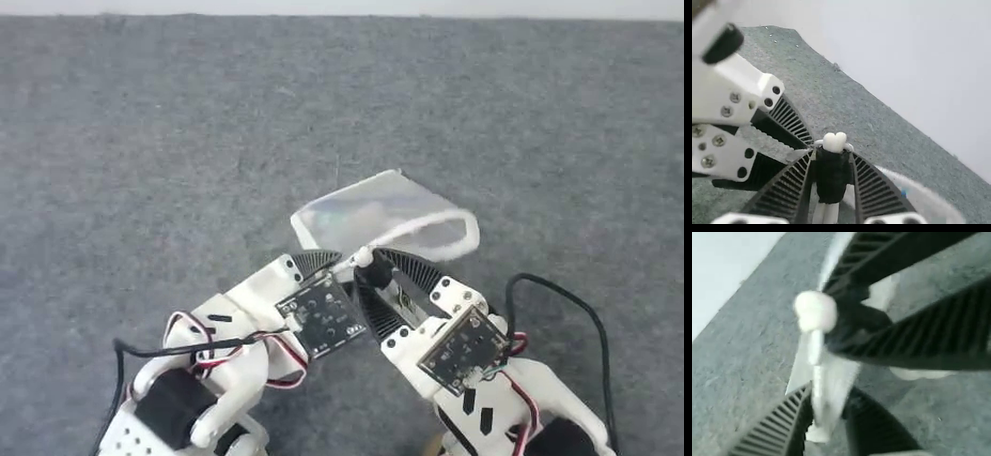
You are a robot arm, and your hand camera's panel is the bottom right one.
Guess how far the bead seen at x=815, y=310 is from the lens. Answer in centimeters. 8.3 centimetres.
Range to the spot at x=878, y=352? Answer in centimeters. 7.4 centimetres.
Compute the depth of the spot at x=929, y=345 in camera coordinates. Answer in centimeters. 6.1 centimetres.
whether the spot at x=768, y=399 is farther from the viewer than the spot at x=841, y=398 Yep.
